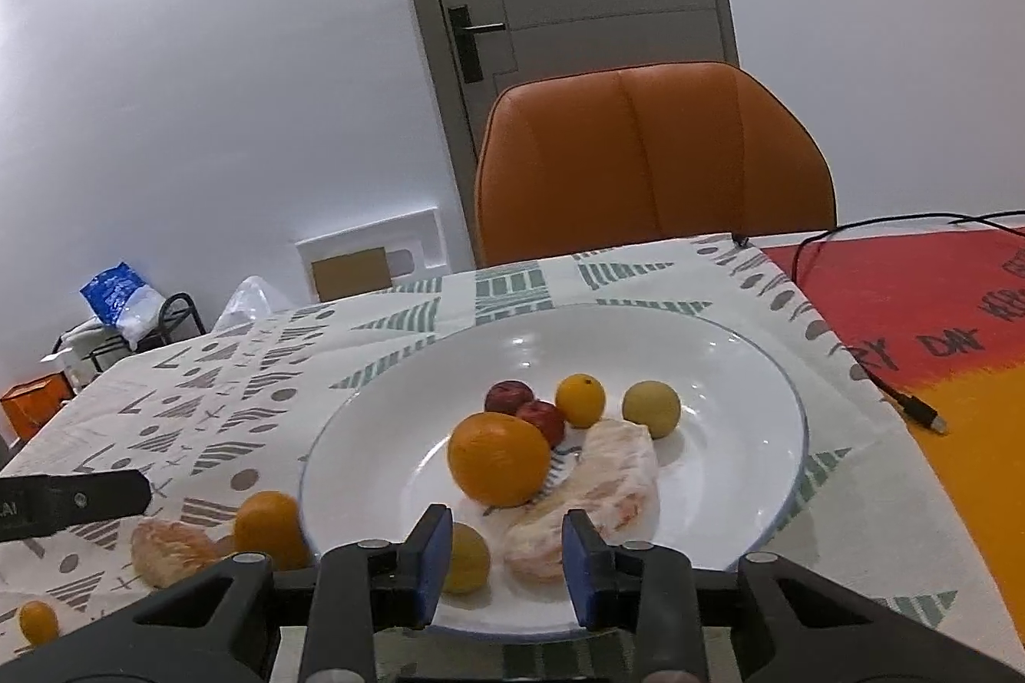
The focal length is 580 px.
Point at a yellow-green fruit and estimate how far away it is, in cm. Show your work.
Location: (651, 407)
Endpoints: (628, 389), (677, 424)
Size in the image = √((677 - 628)² + (424 - 389)²) = 60 px
True size ≈ 2.8 cm
Depth = focal length · true size / size in the image = 580 · 2.8 / 60 = 27.1 cm
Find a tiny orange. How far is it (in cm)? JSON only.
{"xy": [38, 622], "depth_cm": 20.3}
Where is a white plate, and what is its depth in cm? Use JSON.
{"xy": [733, 367], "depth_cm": 24.7}
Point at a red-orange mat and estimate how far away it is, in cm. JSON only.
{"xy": [986, 367], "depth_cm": 25.3}
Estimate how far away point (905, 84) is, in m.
0.731
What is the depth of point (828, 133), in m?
1.077
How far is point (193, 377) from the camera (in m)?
0.457
